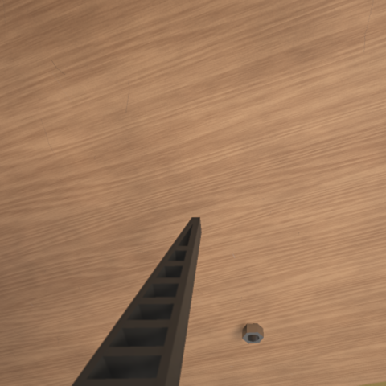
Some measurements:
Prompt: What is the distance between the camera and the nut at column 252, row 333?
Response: 30.2 centimetres

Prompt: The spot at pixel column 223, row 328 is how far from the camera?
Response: 32.0 centimetres

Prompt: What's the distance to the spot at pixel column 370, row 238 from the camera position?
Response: 23.0 centimetres

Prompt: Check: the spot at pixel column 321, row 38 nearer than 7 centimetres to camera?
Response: no

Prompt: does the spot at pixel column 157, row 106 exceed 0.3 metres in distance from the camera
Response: no

